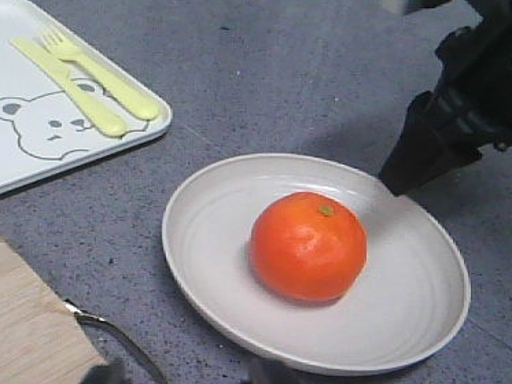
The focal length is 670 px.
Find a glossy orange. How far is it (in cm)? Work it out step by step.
Pixel: (309, 250)
Edge pixels: (249, 246), (365, 246)
Size in pixels = 365 - 249 = 116 px
Physical size ≈ 7.1 cm
Distance = focal length · physical size / size in pixels = 670 · 7.1 / 116 = 41.0 cm
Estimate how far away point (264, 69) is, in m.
0.661
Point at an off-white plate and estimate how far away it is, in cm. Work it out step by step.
Pixel: (402, 309)
Edge pixels: (165, 213), (464, 316)
Size in pixels = √((464 - 165)² + (316 - 213)²) = 316 px
Physical size ≈ 19.5 cm
Distance = focal length · physical size / size in pixels = 670 · 19.5 / 316 = 41.3 cm
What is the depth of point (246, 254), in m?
0.459
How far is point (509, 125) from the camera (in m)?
0.409
